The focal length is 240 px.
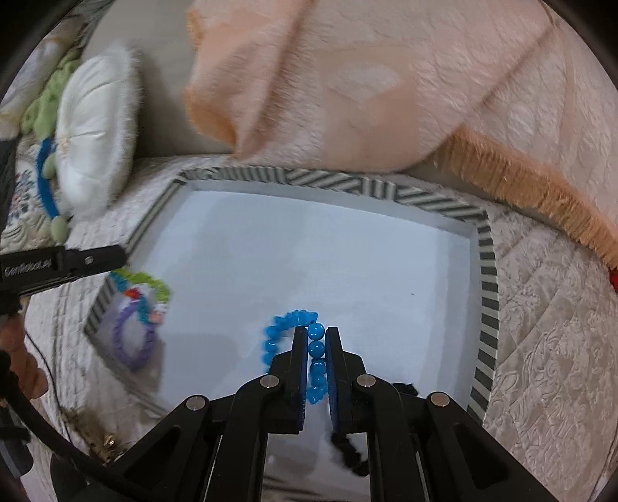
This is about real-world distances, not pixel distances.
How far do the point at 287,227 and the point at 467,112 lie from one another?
19.2 cm

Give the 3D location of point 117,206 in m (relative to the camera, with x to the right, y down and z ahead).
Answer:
(-0.359, -0.127, 0.321)

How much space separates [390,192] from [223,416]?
0.191m

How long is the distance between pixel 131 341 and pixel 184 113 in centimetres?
37.7

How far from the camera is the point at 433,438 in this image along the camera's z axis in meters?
0.049

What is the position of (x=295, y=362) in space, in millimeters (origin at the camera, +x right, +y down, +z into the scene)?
(-6, 36, 92)

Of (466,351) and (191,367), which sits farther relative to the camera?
(191,367)

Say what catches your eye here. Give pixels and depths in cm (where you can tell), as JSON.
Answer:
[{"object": "blue bead bracelet", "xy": [288, 323]}, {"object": "white round cushion", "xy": [97, 135]}, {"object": "purple bracelet", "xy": [129, 340]}, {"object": "black scrunchie", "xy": [350, 452], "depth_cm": 11.4}]

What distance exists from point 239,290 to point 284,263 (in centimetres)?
4.3

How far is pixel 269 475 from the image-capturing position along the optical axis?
0.118 metres

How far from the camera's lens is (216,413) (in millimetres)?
63

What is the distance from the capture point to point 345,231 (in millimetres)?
202

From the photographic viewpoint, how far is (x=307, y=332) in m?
0.119

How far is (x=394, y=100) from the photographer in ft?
0.506

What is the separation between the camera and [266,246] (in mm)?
207

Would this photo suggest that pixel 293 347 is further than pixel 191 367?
No

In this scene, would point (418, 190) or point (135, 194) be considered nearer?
point (418, 190)

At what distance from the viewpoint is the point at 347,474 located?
112 mm
